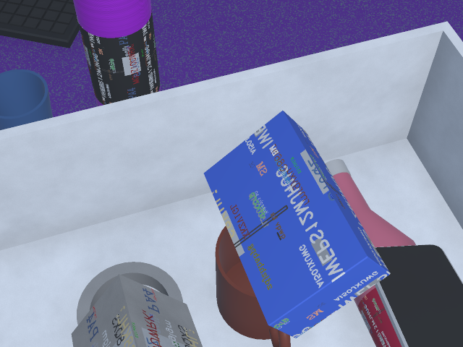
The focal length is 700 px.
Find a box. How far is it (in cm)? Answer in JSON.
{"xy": [292, 227], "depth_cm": 55.2}
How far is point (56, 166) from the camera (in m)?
0.65
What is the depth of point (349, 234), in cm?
51.9
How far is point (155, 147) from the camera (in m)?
0.67
